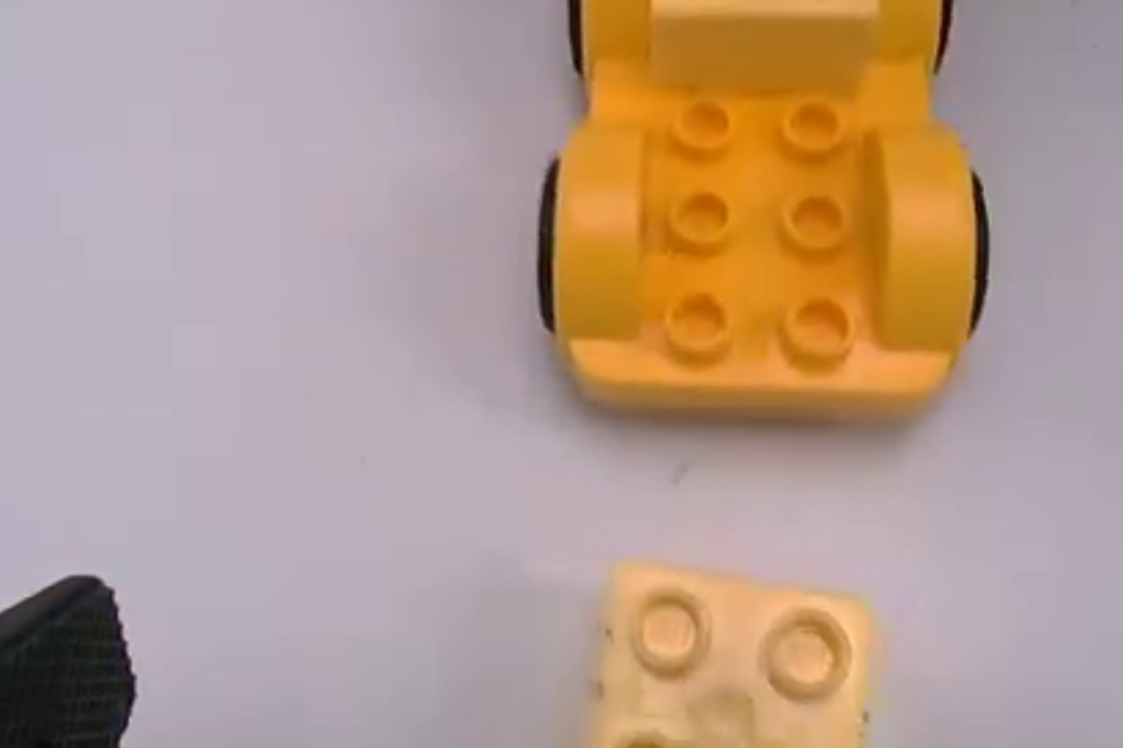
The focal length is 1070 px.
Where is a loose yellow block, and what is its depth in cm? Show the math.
Pixel: (721, 732)
Opposite edges: (589, 727), (868, 742)
Apparent span = √((868 - 589)² + (742 - 727)²) = 279 px
Physical span ≈ 3.2 cm
Distance = focal length · physical span / apparent span = 1070 · 3.2 / 279 = 12.3 cm
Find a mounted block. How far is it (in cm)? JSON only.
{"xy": [762, 1], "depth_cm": 14.8}
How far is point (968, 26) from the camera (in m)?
0.194
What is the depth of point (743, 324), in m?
0.144
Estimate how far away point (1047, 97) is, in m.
0.185
